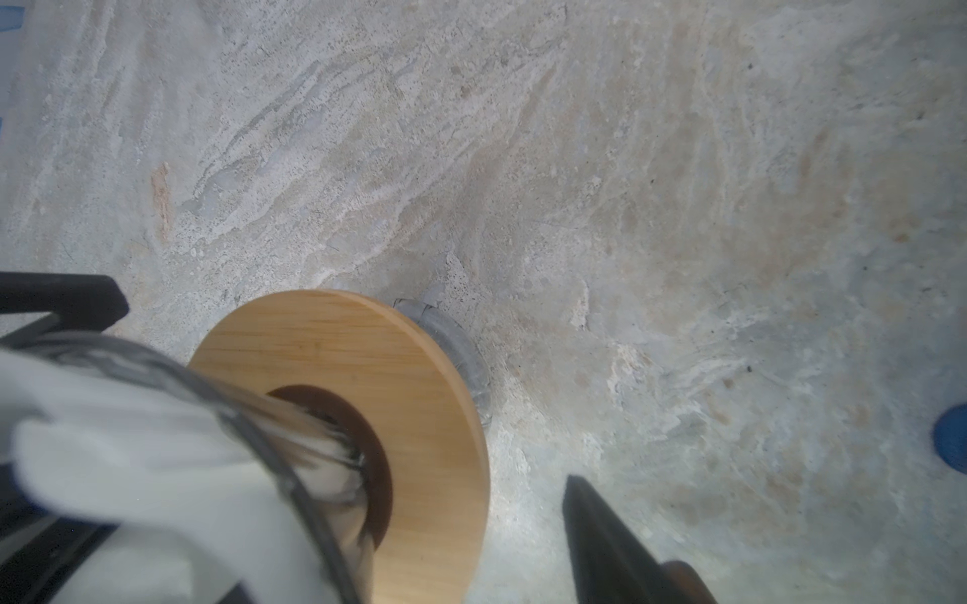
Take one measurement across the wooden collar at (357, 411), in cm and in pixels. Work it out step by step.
True span ~ 10.4 cm
Endpoints: (268, 295), (476, 565)
Span in the image = sqrt((476 - 268)**2 + (565 - 295)**2) = 341 px
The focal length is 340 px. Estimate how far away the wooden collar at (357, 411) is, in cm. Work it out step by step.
Distance = focal length * true span / span in the image = 340 * 10.4 / 341 = 10.4 cm
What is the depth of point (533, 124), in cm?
19.2
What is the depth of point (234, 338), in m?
0.118
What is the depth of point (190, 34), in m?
0.248
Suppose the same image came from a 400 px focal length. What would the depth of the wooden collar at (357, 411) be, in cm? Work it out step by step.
Distance = focal length * true span / span in the image = 400 * 10.4 / 341 = 12.2 cm
